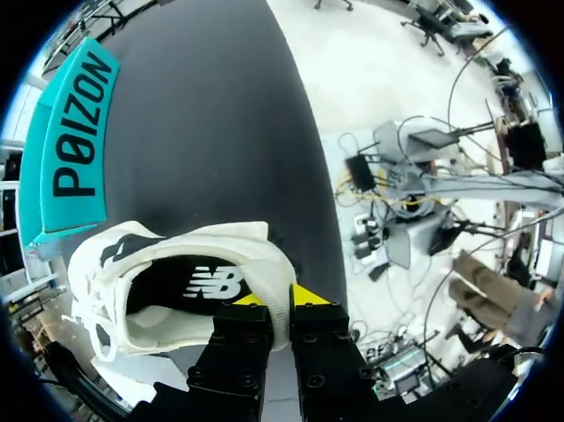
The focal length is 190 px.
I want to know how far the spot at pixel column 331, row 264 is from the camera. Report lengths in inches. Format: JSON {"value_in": 10.8}
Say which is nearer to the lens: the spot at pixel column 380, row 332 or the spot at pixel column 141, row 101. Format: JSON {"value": "spot at pixel column 141, row 101"}
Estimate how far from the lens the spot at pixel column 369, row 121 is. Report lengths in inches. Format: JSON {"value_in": 40.3}
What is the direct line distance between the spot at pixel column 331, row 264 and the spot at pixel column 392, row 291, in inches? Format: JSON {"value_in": 48.0}
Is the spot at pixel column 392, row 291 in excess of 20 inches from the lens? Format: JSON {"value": true}
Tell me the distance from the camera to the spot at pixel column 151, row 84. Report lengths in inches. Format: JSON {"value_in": 9.1}
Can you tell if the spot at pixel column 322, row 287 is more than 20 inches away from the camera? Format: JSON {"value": false}
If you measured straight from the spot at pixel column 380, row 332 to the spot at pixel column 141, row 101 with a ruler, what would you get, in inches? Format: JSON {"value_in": 72.5}
